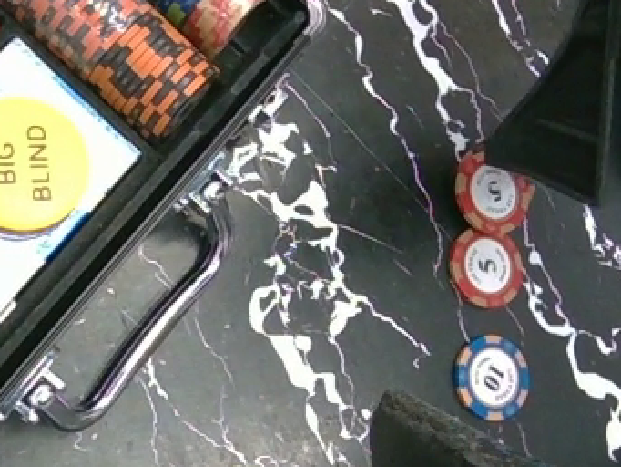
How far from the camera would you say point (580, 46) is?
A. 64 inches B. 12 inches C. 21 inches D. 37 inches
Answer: B. 12 inches
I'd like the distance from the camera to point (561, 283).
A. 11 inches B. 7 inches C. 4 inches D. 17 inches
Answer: D. 17 inches
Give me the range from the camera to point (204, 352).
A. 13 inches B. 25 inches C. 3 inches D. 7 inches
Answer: A. 13 inches
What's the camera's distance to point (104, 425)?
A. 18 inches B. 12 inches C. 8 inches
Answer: B. 12 inches
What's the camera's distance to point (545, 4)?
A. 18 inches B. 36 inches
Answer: A. 18 inches
